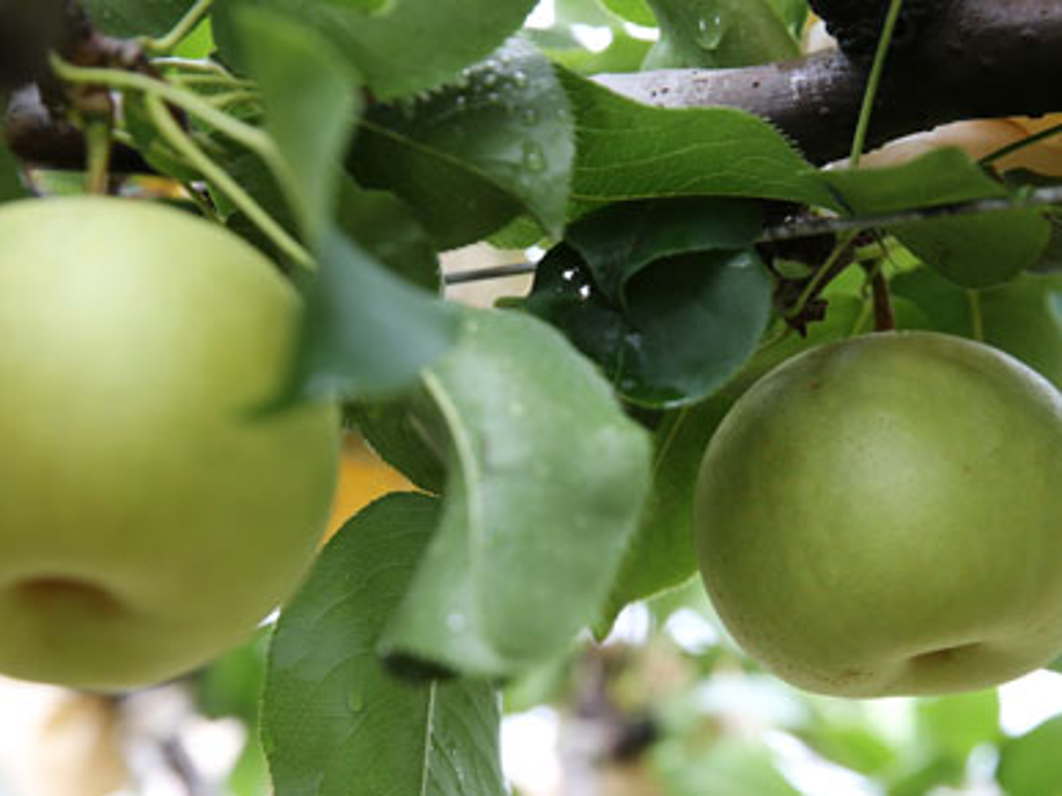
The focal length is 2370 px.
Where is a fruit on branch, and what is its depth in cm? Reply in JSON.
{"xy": [67, 446], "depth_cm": 36.8}
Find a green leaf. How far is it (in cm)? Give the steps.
Pixel: (520, 500)
Opposite edges: (492, 673), (550, 328)
Size in pixels = √((550 - 492)² + (673 - 328)²) = 350 px
Real size ≈ 5.9 cm
Depth = focal length · real size / size in pixels = 2370 · 5.9 / 350 = 40.0 cm
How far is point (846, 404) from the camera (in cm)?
53.0
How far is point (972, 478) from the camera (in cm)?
51.5
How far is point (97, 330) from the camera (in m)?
0.37
